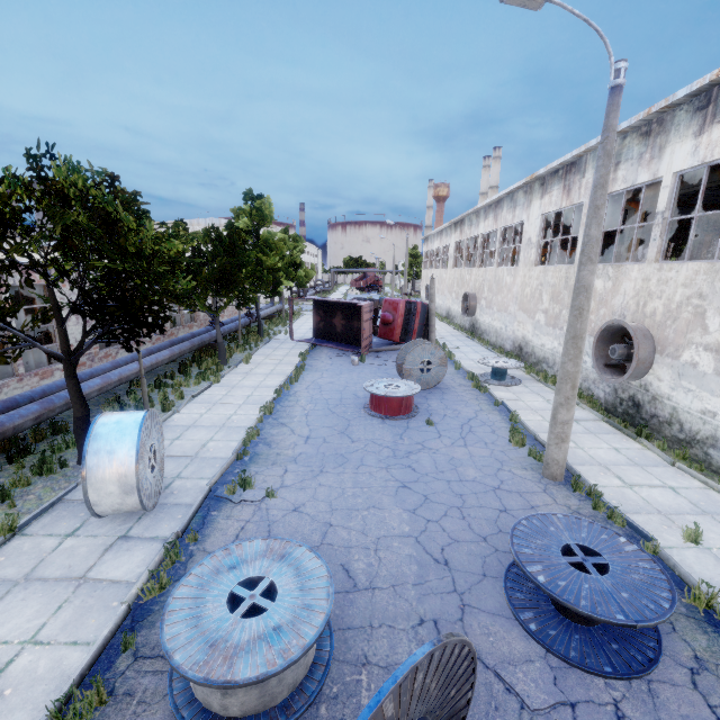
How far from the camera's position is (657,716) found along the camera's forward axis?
13.8 ft

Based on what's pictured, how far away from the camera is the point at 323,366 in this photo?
19.2 m

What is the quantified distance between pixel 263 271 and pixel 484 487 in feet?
48.2

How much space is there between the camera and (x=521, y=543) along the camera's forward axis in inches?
221

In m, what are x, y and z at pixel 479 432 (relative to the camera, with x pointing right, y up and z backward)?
(3.85, -2.33, -11.58)

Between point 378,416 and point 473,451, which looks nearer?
point 473,451

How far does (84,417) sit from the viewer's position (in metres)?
9.04

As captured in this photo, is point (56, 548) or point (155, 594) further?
point (56, 548)

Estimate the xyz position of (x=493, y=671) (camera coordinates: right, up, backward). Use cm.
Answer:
(171, -400, -463)

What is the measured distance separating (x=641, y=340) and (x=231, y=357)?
18.6 metres

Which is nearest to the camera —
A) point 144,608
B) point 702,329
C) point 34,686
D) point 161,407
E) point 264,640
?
point 264,640

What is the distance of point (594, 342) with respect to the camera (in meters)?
13.3

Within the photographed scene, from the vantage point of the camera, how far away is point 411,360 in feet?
49.8

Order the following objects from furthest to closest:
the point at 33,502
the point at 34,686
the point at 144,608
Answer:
the point at 33,502 → the point at 144,608 → the point at 34,686

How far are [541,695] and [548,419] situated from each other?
976cm

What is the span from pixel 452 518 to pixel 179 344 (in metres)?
15.3

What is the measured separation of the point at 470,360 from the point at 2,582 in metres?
19.9

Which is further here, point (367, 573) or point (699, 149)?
point (699, 149)

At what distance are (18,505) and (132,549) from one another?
337cm

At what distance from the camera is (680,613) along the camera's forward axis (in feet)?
18.0

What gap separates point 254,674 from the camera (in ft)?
12.3

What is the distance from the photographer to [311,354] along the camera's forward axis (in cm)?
2172

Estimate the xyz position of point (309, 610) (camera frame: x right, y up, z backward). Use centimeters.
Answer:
(-62, -310, -445)
